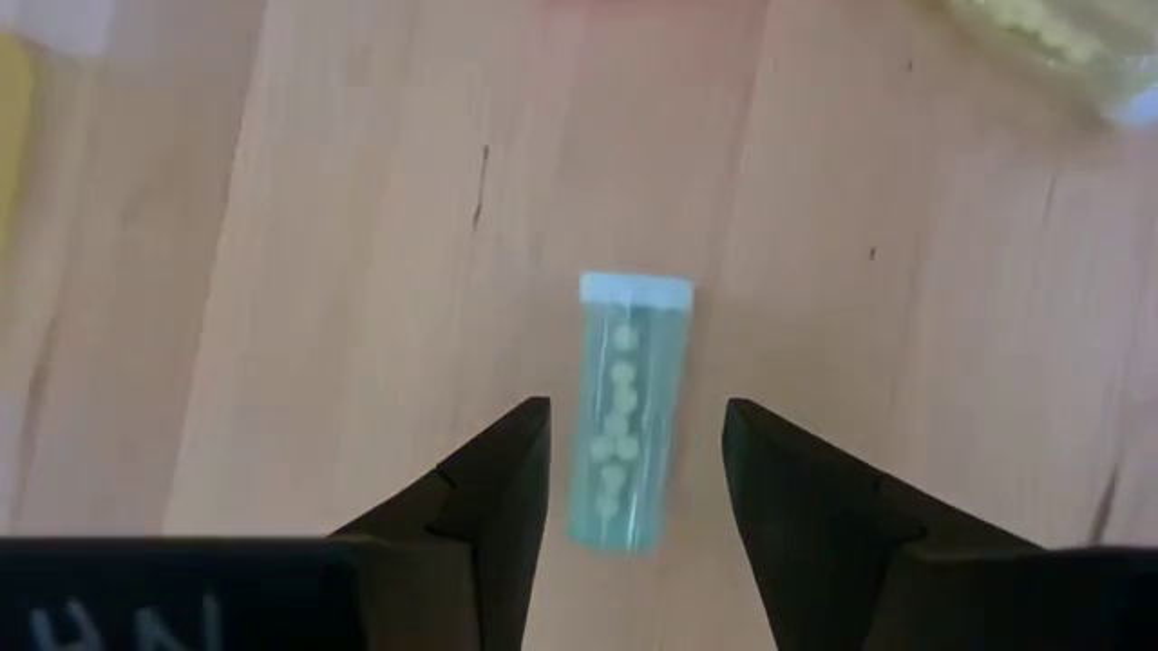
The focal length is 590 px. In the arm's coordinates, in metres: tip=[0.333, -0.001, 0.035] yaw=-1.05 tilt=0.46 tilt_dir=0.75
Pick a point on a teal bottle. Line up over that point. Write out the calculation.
Teal bottle: pixel (625, 413)
Going straight down, the gripper lands at: (642, 421)
Error right in the image ≈ -0.004 m
Error up in the image ≈ 0.002 m
Image right, in the arm's axes = (cos(yaw), sin(yaw)) = (cos(-1.05), sin(-1.05)) = (0.498, -0.867)
Image up, in the arm's axes = (-sin(yaw), cos(yaw)) = (0.867, 0.498)
Move = error right × image right + error up × image up = -0.004 × (0.498, -0.867) + 0.002 × (0.867, 0.498) = (0.000, 0.004) m
Target = tip + move = (0.333, -0.001) + (0.000, 0.004) = (0.333, 0.003) m
Length of the move = √(0.000² + 0.004²) = 0.004 m
Lined up before moving (within 0.02 m)? 0.004 < 0.02, so yes
